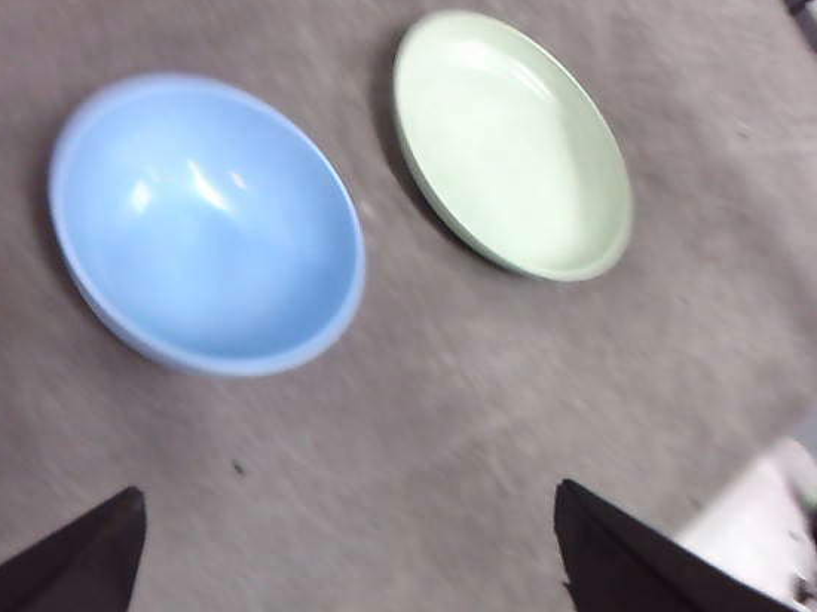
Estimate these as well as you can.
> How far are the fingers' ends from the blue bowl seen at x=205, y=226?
Roughly 24cm.
